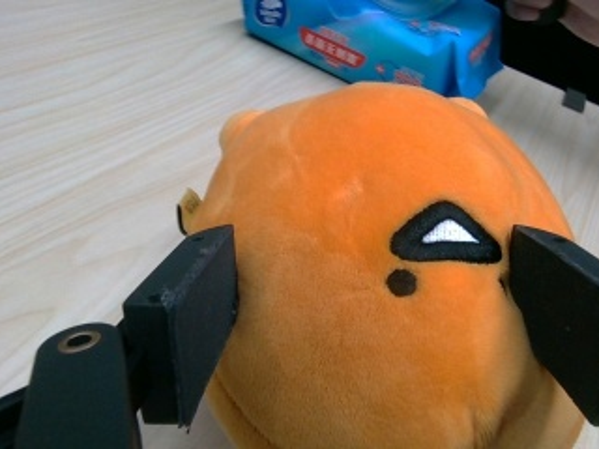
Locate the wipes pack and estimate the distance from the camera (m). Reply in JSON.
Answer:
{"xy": [379, 38], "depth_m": 0.292}

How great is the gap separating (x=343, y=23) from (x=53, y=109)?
203 millimetres

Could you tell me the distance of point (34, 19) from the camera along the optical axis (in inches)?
12.87

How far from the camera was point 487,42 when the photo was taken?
0.308 m

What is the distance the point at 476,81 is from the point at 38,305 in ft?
1.037

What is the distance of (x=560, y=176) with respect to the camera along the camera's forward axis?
0.284m

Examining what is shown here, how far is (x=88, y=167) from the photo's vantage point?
0.735 feet

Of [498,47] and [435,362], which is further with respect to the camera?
[498,47]

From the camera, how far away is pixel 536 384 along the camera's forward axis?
82 mm

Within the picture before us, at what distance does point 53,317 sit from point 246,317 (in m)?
0.112

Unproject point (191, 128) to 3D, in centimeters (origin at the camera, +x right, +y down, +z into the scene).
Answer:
(-6.7, -6.0, 26.1)

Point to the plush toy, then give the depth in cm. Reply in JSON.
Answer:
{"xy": [379, 281], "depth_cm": 8.3}

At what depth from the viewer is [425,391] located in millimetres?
77

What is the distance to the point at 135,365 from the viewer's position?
0.063m

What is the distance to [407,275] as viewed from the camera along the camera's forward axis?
8.2 cm

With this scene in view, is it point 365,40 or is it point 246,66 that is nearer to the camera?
point 365,40

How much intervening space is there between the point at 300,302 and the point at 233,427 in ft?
0.116

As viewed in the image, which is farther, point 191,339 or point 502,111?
point 502,111

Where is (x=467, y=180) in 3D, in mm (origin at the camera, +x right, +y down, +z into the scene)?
(38, -10, 88)
